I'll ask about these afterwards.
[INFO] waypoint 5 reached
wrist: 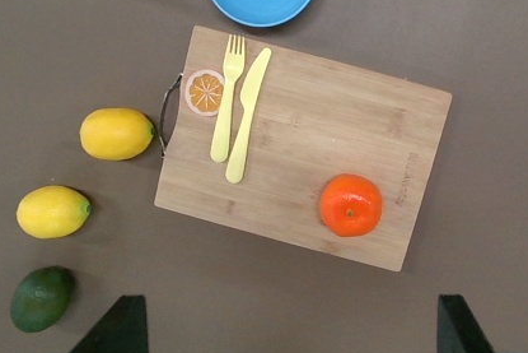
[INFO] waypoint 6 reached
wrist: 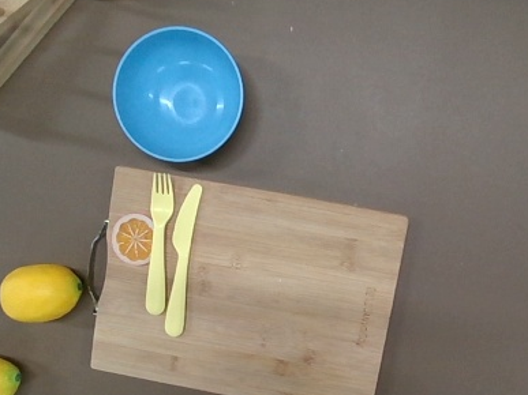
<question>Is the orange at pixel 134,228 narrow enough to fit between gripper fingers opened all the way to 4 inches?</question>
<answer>yep</answer>
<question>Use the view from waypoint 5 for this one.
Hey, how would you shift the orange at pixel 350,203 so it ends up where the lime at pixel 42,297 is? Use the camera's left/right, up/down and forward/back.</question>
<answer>left by 14.9 inches, down by 4.9 inches and forward by 1.6 inches</answer>
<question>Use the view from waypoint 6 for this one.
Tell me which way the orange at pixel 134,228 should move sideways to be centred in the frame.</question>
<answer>right</answer>
